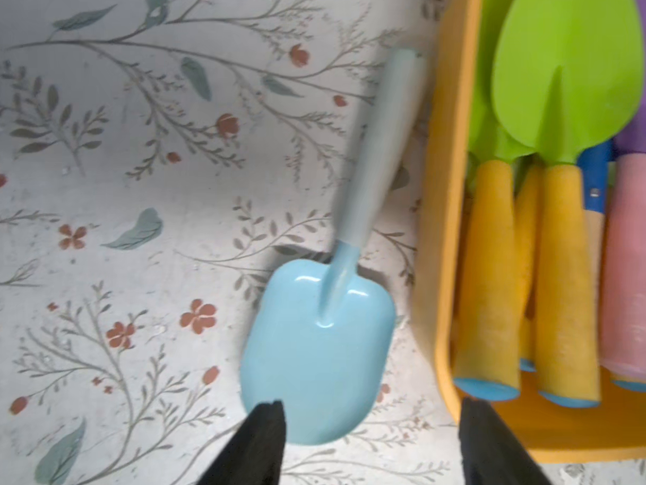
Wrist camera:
Q: Hey, quick one: is the shallow yellow-orange plastic storage box at [635, 426] or the yellow handle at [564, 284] closer to the gripper's fingertips?
1) the shallow yellow-orange plastic storage box 2) the yellow handle
A: 2
Q: Straight-line from the fingertips, is the pale blue plastic toy shovel further than 20 cm away?
1) Yes 2) No
A: 2
